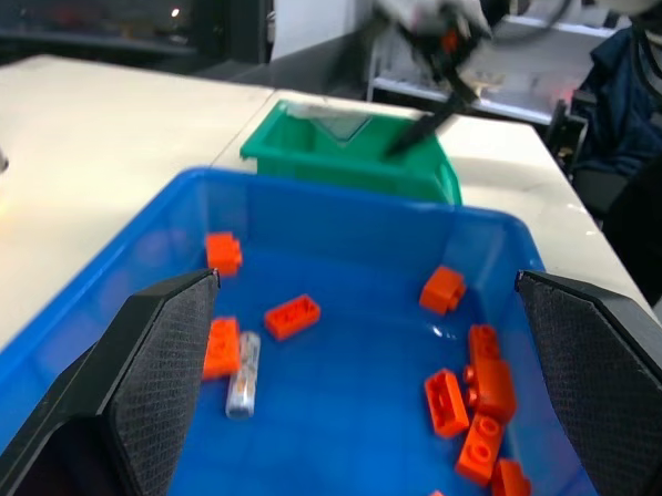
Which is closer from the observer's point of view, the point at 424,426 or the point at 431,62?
the point at 424,426

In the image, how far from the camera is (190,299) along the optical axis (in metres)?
0.083

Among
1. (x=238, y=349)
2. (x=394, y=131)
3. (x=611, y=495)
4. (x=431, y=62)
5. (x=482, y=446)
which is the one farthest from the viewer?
(x=394, y=131)

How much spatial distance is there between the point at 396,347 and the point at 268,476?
10.5 centimetres

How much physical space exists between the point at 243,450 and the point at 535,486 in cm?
12.9

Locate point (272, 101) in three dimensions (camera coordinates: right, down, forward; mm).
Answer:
(-88, -220, 650)

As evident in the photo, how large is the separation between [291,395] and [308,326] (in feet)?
0.169

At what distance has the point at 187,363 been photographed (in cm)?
8.0

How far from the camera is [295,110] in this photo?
0.395m

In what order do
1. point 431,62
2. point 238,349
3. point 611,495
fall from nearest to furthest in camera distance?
point 611,495 → point 238,349 → point 431,62

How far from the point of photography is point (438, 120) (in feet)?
1.172

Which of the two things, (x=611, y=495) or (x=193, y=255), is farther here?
(x=193, y=255)

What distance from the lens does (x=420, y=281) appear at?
313mm

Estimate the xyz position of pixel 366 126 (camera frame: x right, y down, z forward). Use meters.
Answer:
(0.032, -0.109, 0.392)

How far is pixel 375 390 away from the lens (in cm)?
23.3

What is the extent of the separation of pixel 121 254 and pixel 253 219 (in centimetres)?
11.0

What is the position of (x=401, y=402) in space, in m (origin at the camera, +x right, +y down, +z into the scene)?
(0.037, 0.082, 0.228)

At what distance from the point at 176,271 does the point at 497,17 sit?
0.866ft

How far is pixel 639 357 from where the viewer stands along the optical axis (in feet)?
0.207

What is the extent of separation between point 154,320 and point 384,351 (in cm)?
20.2

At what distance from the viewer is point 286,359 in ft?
0.804

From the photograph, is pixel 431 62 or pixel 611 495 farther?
pixel 431 62

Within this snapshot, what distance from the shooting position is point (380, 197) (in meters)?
0.300
